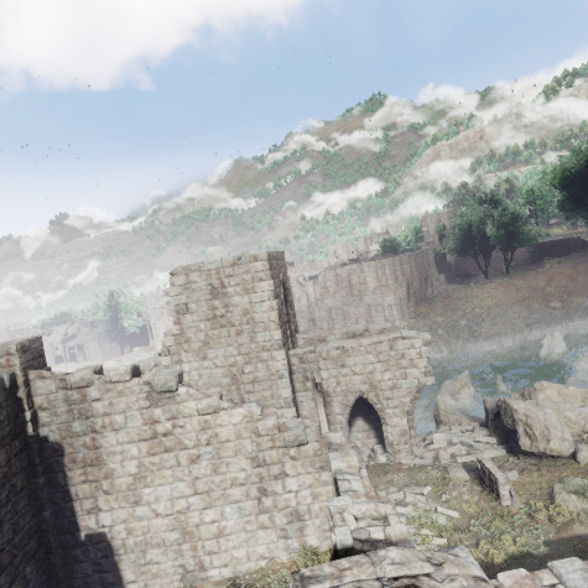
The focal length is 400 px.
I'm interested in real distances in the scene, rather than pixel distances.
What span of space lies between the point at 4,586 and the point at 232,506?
5919mm

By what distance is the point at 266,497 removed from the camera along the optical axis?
12.3m

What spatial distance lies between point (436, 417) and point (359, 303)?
2434 cm

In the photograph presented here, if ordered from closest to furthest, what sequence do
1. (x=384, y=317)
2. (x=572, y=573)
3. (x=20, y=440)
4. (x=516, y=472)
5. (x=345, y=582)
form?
1. (x=345, y=582)
2. (x=572, y=573)
3. (x=20, y=440)
4. (x=516, y=472)
5. (x=384, y=317)

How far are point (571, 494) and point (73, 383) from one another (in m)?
14.9

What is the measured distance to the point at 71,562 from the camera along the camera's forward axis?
12.1 m

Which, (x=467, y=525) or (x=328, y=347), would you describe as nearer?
(x=467, y=525)

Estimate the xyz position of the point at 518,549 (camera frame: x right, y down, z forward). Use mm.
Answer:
(5888, 6725, 10775)

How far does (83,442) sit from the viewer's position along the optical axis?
1187cm

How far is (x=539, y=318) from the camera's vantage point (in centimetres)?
3855

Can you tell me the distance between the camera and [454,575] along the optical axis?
127 inches

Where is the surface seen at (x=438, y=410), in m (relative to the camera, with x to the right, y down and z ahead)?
(7.46, 6.03, 20.86)

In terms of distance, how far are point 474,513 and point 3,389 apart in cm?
1443

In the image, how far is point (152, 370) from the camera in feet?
56.5

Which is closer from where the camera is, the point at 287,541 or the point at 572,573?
the point at 572,573

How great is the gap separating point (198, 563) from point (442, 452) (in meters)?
9.98

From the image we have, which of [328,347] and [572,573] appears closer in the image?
[572,573]

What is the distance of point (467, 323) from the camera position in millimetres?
41174

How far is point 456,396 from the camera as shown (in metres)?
27.0

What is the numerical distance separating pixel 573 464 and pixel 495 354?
22.2 metres

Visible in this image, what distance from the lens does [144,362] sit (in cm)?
1875

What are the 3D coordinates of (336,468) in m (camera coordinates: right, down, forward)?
(1.13, 4.78, 11.00)

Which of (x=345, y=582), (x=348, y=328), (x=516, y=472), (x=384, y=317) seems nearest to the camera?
(x=345, y=582)
